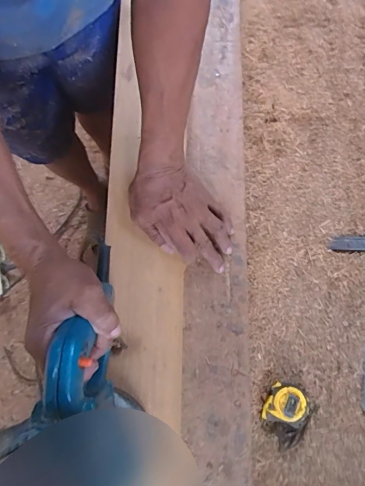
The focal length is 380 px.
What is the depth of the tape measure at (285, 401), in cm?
65.2
